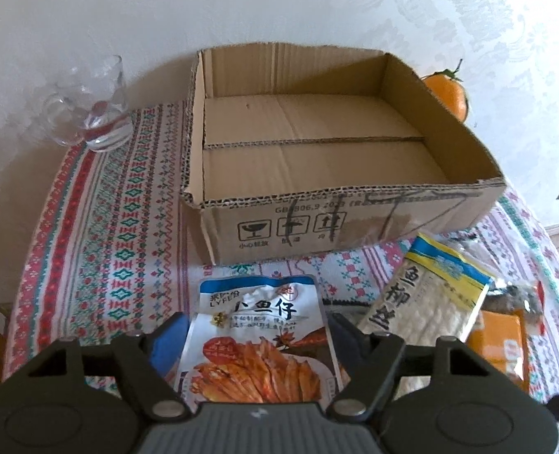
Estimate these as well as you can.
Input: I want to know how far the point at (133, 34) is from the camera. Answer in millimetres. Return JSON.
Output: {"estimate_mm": 275}
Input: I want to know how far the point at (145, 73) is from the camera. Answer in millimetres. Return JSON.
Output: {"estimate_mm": 318}
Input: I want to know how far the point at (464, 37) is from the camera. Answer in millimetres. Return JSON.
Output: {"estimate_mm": 338}
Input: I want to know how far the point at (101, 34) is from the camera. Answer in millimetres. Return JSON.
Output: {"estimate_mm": 260}
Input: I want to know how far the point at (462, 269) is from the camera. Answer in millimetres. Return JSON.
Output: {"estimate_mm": 184}
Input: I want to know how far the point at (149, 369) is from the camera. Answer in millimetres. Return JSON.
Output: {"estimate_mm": 70}
